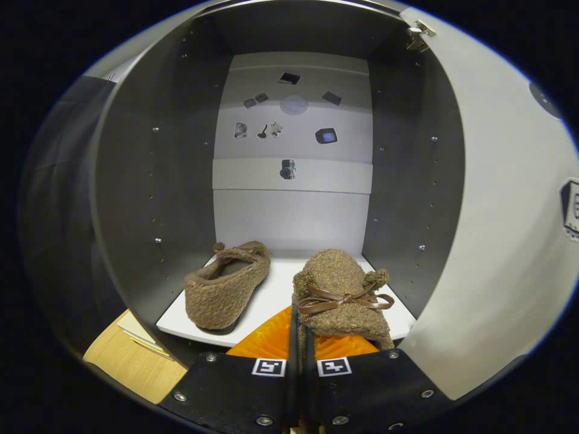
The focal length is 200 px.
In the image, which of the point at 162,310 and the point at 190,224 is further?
the point at 190,224

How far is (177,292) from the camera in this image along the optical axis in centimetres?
24.3

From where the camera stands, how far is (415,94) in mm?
187

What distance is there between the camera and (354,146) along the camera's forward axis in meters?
0.38

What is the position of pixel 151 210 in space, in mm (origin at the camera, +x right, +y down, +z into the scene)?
(-170, -11, 200)

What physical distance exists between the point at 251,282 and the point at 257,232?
0.19 metres

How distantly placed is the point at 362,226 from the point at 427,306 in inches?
10.90

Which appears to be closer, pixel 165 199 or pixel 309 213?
pixel 165 199

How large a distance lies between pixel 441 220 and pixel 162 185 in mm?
345

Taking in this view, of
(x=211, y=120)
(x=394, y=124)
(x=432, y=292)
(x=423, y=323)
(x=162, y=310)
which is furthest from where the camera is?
(x=211, y=120)

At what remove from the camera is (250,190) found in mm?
396

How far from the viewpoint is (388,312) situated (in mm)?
213

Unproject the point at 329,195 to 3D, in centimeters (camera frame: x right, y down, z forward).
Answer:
(8.0, -5.1, 39.7)

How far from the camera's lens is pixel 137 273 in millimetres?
164

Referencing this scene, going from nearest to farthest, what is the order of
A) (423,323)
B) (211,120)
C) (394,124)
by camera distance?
(423,323) < (394,124) < (211,120)

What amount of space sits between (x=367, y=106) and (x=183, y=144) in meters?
0.38

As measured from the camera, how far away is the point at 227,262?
27.2 cm

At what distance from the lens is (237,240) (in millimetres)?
425

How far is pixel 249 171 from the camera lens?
1.270ft

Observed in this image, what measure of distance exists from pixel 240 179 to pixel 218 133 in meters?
0.13

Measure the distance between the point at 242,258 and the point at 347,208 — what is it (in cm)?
24.8

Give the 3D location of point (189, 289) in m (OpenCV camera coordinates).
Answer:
(-0.101, 0.082, 0.167)

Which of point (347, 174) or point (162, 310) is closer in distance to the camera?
point (162, 310)
